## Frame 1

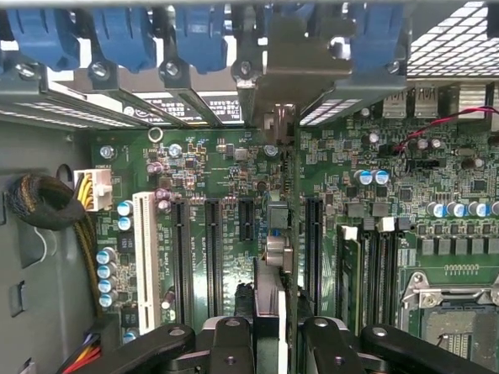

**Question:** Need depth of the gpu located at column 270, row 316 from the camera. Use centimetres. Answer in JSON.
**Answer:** {"result_cm": 11.7}

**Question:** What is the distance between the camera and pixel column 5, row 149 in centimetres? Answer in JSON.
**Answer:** {"result_cm": 14.3}

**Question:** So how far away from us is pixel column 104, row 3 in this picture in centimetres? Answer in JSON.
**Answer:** {"result_cm": 5.2}

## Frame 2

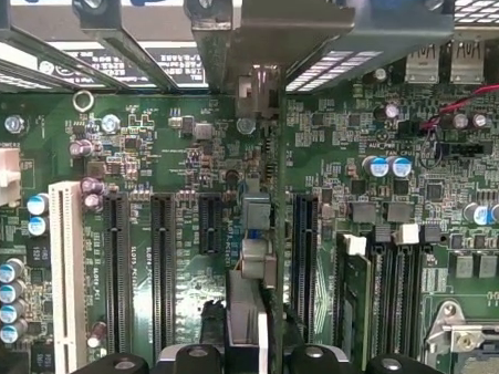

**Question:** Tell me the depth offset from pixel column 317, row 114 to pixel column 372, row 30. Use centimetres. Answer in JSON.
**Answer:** {"result_cm": -11.0}

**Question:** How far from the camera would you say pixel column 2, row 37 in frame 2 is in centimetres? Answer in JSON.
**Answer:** {"result_cm": 8.3}

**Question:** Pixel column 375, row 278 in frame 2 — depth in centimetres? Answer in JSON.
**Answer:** {"result_cm": 19.6}

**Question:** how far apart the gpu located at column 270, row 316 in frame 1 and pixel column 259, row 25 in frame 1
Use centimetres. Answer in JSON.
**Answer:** {"result_cm": 9.4}

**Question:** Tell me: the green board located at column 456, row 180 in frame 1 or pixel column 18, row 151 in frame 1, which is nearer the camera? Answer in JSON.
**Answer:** {"result": "pixel column 18, row 151 in frame 1"}

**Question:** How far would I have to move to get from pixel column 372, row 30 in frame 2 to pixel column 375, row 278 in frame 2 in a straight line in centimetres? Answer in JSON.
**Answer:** {"result_cm": 13.9}

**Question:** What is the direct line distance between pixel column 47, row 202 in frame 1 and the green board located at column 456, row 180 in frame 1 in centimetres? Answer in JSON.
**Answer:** {"result_cm": 22.9}

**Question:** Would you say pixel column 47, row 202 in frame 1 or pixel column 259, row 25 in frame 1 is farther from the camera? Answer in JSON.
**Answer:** {"result": "pixel column 47, row 202 in frame 1"}

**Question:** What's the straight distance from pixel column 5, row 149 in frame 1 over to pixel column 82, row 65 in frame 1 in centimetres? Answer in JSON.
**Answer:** {"result_cm": 8.1}

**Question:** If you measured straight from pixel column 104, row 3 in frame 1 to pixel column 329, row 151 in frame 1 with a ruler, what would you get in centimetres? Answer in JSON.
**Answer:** {"result_cm": 16.6}

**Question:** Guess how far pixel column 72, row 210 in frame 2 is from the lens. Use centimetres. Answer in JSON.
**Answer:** {"result_cm": 17.6}

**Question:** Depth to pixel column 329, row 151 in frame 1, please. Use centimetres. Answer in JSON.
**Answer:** {"result_cm": 20.1}

